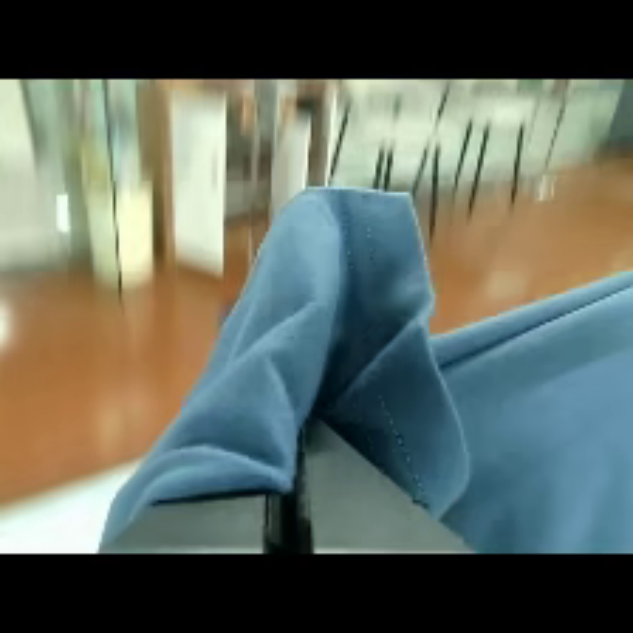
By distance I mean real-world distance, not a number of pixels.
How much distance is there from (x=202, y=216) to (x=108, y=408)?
1.733 feet

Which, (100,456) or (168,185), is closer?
(100,456)

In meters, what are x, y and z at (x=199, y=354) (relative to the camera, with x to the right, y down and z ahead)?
(-0.167, 0.047, 1.182)

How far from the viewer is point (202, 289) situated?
1367 millimetres

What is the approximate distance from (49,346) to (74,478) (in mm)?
325

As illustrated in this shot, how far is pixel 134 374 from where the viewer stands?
111.7cm

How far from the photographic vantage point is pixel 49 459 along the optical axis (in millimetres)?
942

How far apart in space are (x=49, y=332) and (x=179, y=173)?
1.394 feet

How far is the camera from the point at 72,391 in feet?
3.500

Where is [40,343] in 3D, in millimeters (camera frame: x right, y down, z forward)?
(-436, 27, 1166)

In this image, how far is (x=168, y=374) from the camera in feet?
3.694

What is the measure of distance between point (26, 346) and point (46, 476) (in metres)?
0.318

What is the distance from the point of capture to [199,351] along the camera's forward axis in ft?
3.898

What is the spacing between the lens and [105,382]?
1092 millimetres

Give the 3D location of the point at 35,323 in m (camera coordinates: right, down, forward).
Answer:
(-0.465, -0.007, 1.216)

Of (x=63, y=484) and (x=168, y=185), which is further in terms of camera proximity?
(x=168, y=185)

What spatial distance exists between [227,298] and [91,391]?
0.371m

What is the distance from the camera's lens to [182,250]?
1.486m

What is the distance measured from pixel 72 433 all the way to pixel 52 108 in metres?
0.690

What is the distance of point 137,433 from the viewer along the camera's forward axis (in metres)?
1.002
